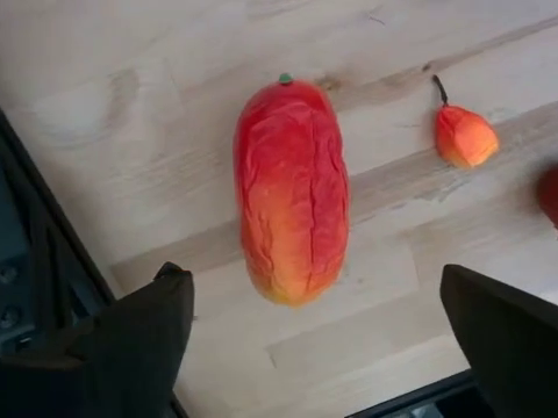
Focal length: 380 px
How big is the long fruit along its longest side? about 4.3 inches
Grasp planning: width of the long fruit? about 2.0 inches
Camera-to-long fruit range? about 6.6 inches
